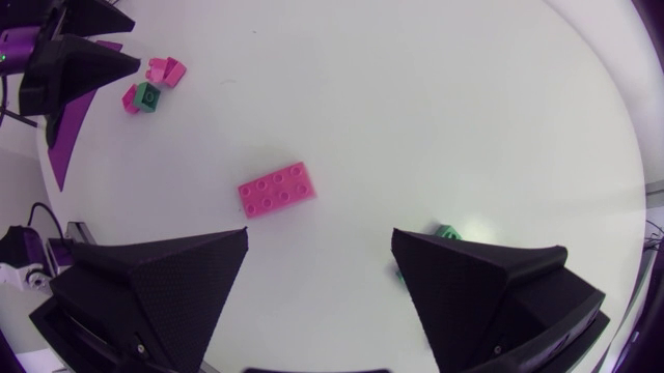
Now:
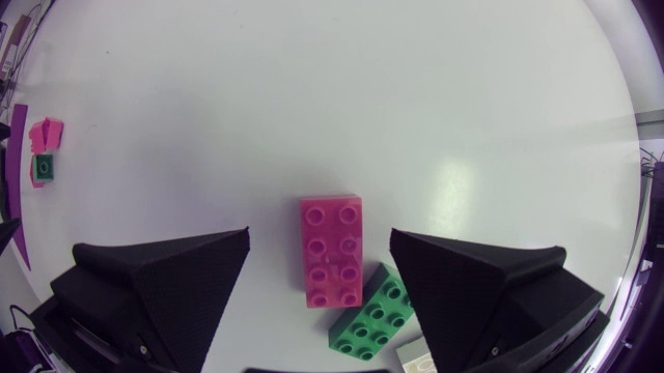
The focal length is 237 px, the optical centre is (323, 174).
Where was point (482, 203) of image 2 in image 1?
[508, 206]
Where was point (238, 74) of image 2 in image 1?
[379, 88]
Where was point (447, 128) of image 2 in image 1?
[492, 154]
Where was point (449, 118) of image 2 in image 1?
[494, 148]
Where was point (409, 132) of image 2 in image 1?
[471, 150]
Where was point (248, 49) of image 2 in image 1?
[387, 75]
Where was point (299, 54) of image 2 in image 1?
[417, 88]
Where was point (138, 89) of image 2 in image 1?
[294, 70]
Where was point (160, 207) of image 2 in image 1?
[297, 156]
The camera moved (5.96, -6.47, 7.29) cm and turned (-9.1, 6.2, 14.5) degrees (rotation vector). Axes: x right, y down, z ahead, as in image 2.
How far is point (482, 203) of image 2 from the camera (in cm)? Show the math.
Match in image 1: (508, 206)
Lens distortion: too large to triangulate
Depth by eye: about 13.5 cm
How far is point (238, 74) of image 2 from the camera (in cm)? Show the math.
Match in image 1: (379, 88)
Lens distortion: too large to triangulate
Depth by eye: about 13.5 cm
